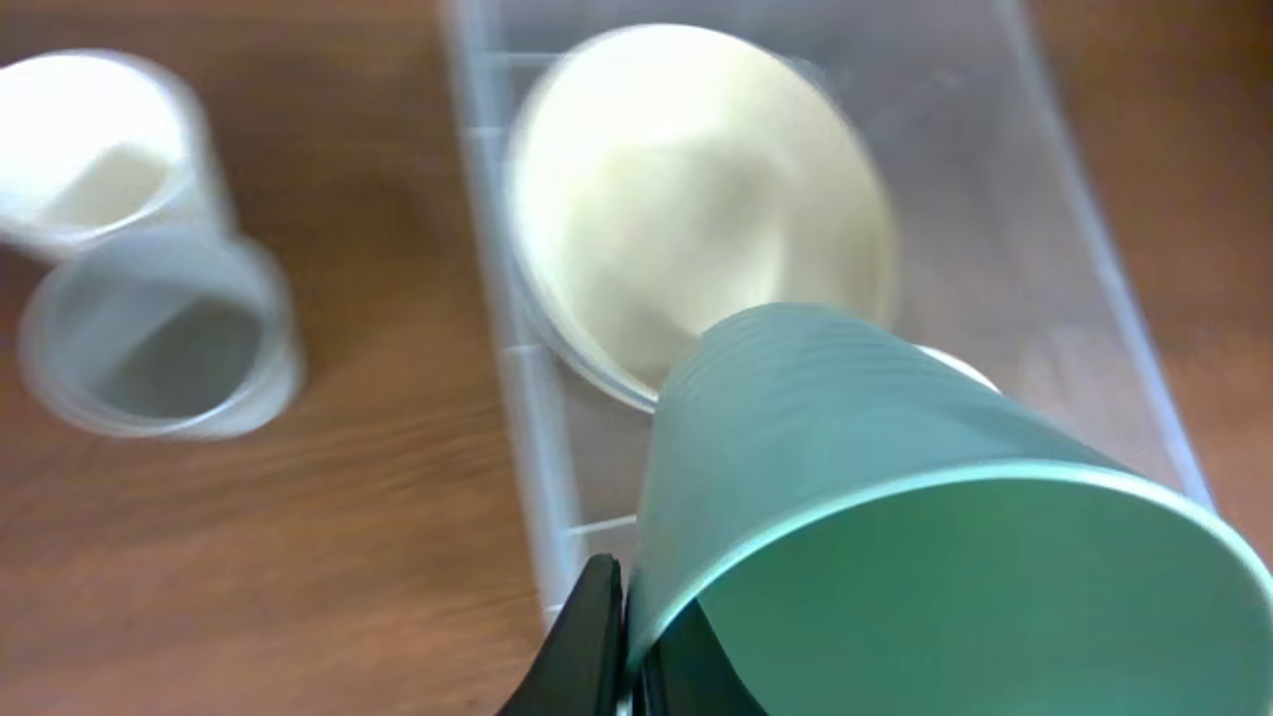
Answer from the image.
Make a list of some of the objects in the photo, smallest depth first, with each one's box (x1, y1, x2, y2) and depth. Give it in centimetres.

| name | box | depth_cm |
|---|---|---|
| white cup | [0, 50, 235, 263] | 28.0 |
| white cup | [20, 229, 302, 440] | 28.4 |
| white plate | [509, 26, 893, 410] | 36.6 |
| gray dish rack | [450, 0, 1213, 623] | 45.6 |

